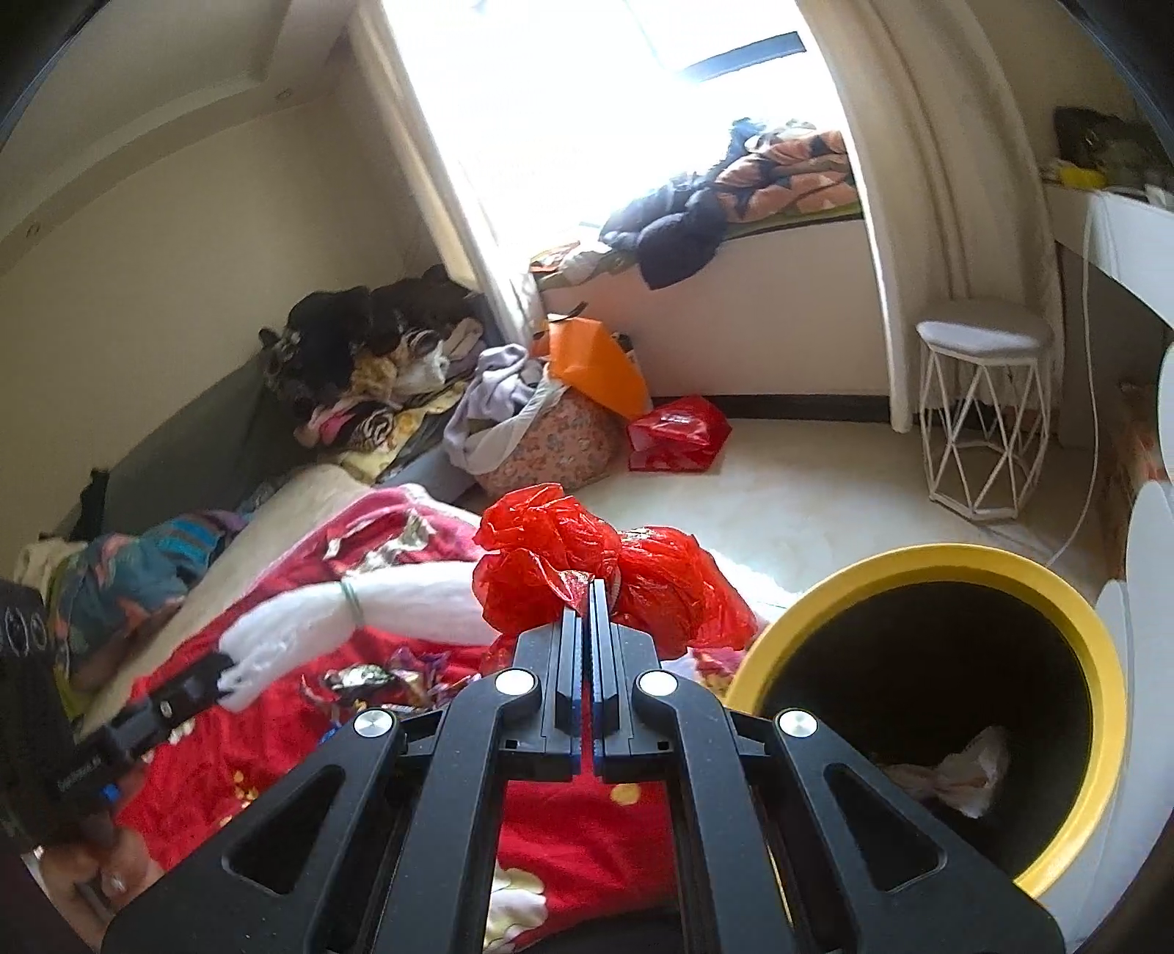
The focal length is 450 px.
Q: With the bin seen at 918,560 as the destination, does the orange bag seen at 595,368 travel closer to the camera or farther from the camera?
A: Closer
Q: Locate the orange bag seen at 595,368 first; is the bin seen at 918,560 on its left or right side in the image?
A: Right
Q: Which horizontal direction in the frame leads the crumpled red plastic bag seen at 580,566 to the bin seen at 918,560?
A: Right
